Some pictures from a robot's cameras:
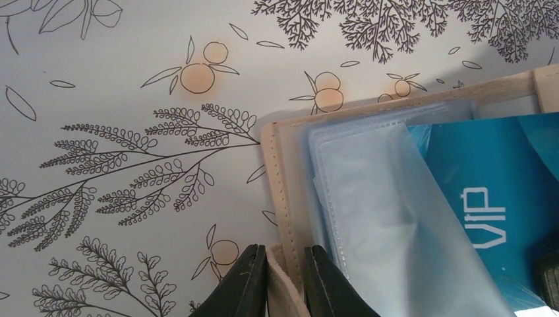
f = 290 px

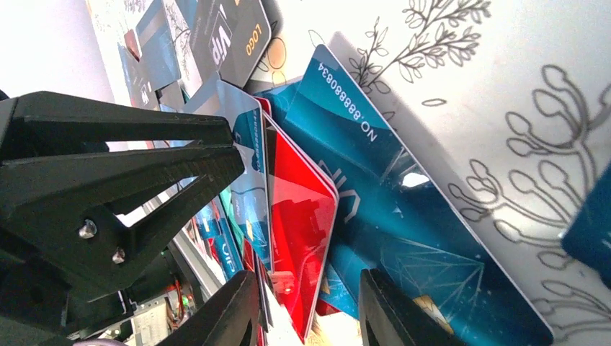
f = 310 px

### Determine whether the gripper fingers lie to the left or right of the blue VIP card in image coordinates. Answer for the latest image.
left

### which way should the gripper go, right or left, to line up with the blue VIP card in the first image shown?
right

